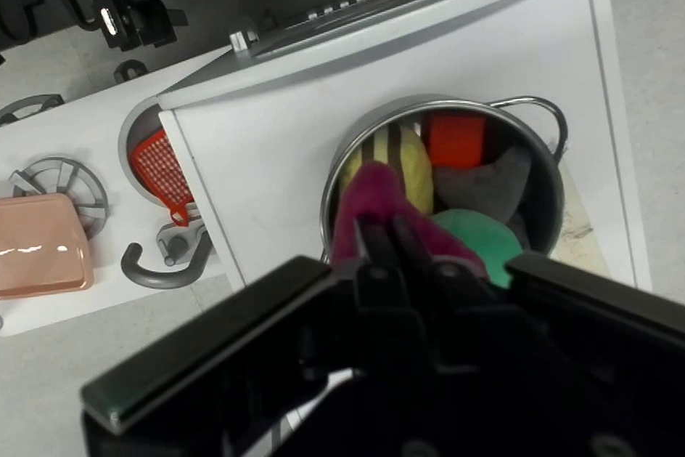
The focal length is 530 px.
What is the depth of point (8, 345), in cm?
138.3
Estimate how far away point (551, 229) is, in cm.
26.9
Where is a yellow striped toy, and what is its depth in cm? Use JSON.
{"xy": [403, 159], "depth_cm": 27.0}
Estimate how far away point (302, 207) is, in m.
0.333
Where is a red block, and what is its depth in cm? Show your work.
Location: (456, 141)
Endpoints: (425, 139), (484, 142)
Size in the image = sqrt((484 - 425)^2 + (142 - 139)^2) = 59 px
True size: about 3.1 cm
Distance = focal length * true size / size in the image = 530 * 3.1 / 59 = 27.8 cm
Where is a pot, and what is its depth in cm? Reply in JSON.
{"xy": [545, 205], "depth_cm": 27.0}
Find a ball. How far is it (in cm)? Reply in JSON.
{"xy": [483, 239], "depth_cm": 24.0}
